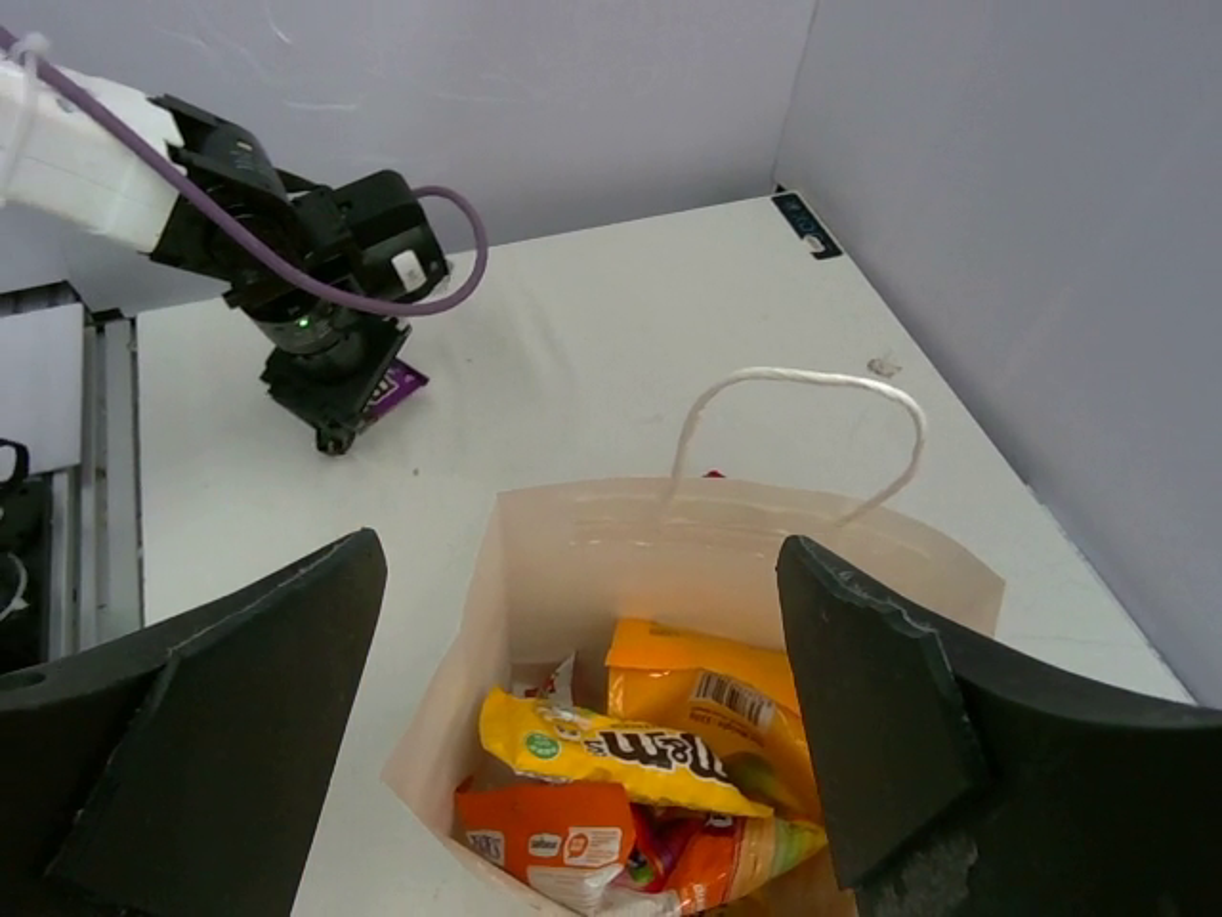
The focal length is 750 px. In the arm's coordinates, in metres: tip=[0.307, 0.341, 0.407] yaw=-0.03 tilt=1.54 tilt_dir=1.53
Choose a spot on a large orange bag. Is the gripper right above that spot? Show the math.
Large orange bag: at (716, 705)
Where the gripper would land: (555, 815)
Offset right in the picture ≈ 0.079 m
Offset up in the picture ≈ 0.057 m
Picture right, in the arm's axes = (cos(yaw), sin(yaw)) = (cos(-0.03), sin(-0.03)) = (1.000, -0.030)
Picture up, in the arm's axes = (-sin(yaw), cos(yaw)) = (0.030, 1.000)
Move = offset right × picture right + offset up × picture up = 0.079 × (1.000, -0.030) + 0.057 × (0.030, 1.000) = (0.081, 0.055) m
Goal = tip + move = (0.307, 0.341) + (0.081, 0.055) = (0.388, 0.396) m
Length of the move = √(0.081² + 0.055²) = 0.098 m
Lined up (within 0.02 m)? 0.098 ≥ 0.02, so no
